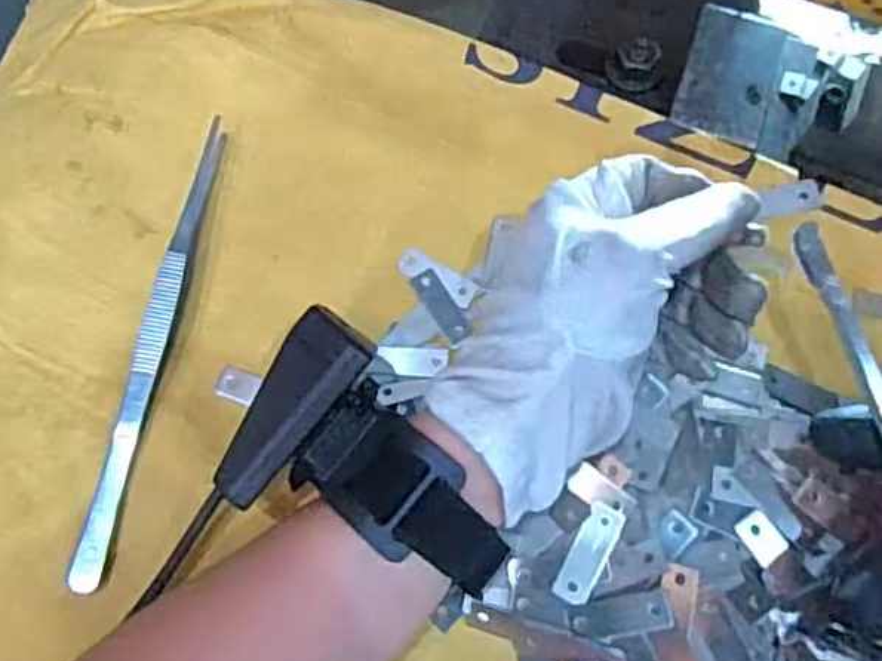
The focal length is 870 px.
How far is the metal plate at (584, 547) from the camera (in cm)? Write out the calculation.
Edges: (611, 506), (565, 603)
Physical span parallel to the image plane ≈ 3.8 cm
Span in pixels = √((611 − 565)² + (603 − 506)²) = 107 px
Distance from the camera = focal length × physical span ÷ span in pixels = 870 × 3.8 ÷ 107 = 30.9 cm
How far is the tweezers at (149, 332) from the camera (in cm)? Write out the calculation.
Edges: (220, 117), (80, 595)
Physical span parallel to the image plane ≈ 20.0 cm
Span in pixels = √((220 − 80)² + (595 − 117)²) = 498 px
Distance from the camera = focal length × physical span ÷ span in pixels = 870 × 20.0 ÷ 498 = 34.9 cm
